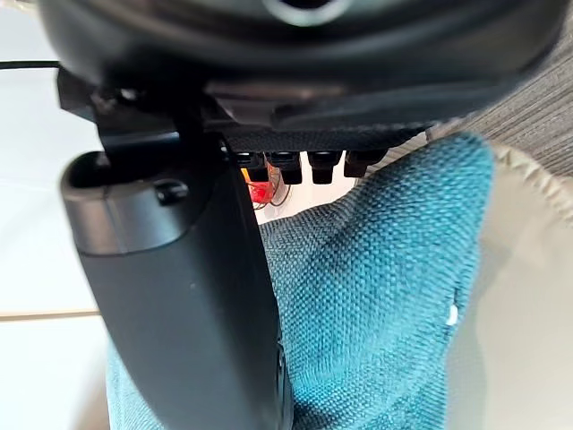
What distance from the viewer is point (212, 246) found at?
0.161 feet

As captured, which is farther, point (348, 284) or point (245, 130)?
point (348, 284)

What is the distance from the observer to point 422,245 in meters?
0.09

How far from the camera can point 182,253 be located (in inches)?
1.78

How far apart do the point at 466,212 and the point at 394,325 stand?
44 mm

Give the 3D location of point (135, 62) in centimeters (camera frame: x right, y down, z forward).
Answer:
(-2.6, -2.6, 4.5)

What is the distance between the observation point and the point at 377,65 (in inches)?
1.82

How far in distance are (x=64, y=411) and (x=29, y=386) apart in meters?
0.11

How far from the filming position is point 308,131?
6.6 centimetres

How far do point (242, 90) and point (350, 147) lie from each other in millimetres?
41

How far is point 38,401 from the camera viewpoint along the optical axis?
65.1 cm

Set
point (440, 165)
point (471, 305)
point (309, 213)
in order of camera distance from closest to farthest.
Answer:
point (440, 165), point (309, 213), point (471, 305)

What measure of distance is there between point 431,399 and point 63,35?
0.533ft

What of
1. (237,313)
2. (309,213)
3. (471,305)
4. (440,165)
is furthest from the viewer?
(471,305)

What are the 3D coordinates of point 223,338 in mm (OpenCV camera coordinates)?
(-13, 23, 52)

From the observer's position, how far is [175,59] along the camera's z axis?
0.145 ft

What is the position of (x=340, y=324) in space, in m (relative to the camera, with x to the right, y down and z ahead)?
(0.016, 0.036, 0.092)

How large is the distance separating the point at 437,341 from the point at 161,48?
118 mm

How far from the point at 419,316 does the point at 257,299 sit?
2.47 inches

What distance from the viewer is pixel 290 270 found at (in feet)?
0.33

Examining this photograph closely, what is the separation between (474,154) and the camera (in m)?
0.09

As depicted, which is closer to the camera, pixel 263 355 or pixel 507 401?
pixel 263 355

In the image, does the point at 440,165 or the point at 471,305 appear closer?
the point at 440,165
